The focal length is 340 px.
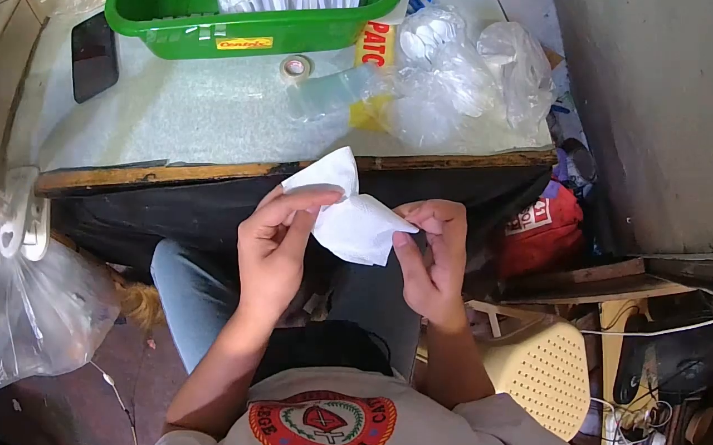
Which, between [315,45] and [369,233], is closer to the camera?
[369,233]

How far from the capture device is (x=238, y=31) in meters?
0.39

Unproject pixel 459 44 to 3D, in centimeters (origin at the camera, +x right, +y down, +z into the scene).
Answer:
(15.9, -26.7, 45.1)

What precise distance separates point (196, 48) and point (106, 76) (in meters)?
0.17

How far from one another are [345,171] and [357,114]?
7.14 inches

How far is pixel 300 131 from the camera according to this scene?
421 millimetres

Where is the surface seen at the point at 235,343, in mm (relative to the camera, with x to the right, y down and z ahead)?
(-113, 116, 293)

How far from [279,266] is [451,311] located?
0.16 metres

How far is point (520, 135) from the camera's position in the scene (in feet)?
1.55

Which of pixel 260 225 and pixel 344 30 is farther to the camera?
pixel 344 30

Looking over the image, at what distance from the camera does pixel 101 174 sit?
0.35m

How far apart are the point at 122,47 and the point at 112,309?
550 mm

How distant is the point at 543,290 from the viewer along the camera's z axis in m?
1.07

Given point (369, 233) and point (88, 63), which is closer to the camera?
point (369, 233)

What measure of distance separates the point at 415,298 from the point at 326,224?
10.0 cm

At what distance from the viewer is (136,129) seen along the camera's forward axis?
14.80 inches

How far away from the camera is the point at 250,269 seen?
27.9cm

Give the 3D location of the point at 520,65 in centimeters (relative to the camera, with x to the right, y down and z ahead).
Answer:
(25.5, -23.7, 44.5)

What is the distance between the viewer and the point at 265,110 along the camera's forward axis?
41.8 cm

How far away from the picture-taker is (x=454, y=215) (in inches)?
10.61

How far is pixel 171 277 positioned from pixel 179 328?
101 millimetres
